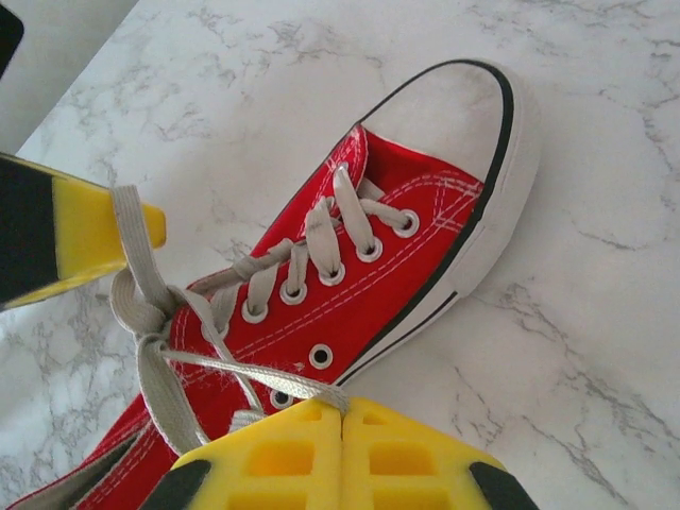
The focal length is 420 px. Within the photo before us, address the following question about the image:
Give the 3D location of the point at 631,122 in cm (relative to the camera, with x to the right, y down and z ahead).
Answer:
(11.6, -5.4, 16.4)

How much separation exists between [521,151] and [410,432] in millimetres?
110

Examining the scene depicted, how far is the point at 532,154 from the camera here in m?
0.149

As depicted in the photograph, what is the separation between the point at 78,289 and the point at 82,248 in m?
0.184

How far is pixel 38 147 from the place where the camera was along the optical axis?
45.1cm

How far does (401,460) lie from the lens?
0.238 feet

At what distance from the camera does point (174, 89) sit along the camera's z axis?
357 millimetres

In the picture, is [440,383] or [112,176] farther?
[112,176]

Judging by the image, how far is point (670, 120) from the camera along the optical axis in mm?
158

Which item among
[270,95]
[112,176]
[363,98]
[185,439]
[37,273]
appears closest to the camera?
[185,439]

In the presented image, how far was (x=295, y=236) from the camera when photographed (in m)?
0.179

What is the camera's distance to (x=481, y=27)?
0.222 m

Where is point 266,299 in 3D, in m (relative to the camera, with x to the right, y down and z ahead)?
(-0.026, 0.014, 0.146)

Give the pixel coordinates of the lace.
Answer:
[319,238]

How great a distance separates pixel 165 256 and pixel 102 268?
120 millimetres

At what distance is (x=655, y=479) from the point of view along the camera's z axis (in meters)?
0.119

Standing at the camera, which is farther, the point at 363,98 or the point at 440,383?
the point at 363,98

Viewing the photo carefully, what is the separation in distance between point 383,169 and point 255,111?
6.28 inches
